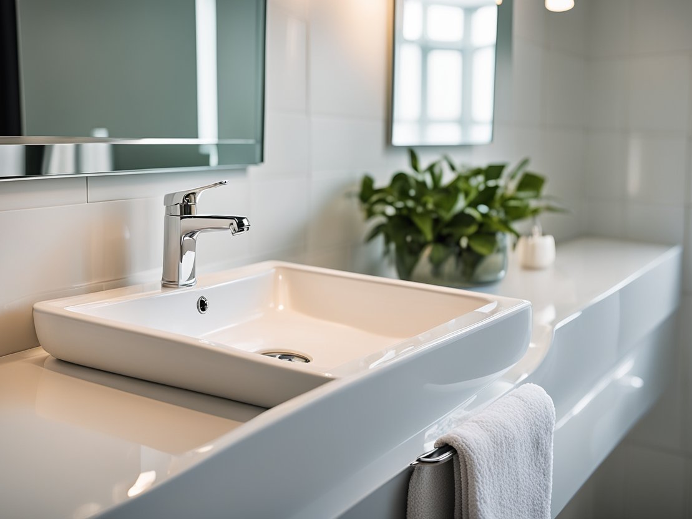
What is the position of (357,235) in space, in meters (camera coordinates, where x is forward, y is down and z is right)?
(1.67, -0.06, 0.03)

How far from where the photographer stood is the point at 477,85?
196 centimetres

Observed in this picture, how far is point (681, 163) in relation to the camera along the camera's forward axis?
2.34 meters

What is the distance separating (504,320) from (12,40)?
75 centimetres

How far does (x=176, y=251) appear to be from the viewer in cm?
108

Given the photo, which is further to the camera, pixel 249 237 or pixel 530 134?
pixel 530 134

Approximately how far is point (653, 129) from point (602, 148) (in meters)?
0.18

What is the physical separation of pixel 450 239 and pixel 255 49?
0.58 metres

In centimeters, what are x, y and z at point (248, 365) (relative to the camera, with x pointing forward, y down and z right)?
(76, 11, -10)

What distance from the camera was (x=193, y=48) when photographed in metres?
1.21

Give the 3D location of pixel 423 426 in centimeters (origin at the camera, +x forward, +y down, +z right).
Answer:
(88, 20, 9)

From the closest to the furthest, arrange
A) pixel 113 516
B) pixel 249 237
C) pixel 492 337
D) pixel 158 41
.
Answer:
pixel 113 516
pixel 492 337
pixel 158 41
pixel 249 237

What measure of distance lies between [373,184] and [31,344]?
841 millimetres

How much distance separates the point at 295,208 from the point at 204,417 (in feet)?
2.46

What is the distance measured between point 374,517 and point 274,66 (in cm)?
88

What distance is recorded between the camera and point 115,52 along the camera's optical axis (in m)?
1.08

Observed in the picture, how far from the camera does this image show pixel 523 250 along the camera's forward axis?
1.90 metres

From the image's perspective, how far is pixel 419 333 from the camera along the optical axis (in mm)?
1131

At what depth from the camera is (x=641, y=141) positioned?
7.97 ft

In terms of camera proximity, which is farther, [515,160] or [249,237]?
[515,160]

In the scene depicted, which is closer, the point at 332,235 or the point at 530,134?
the point at 332,235

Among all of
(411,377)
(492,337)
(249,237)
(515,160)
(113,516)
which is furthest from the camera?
(515,160)

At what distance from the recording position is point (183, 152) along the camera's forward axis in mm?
1189
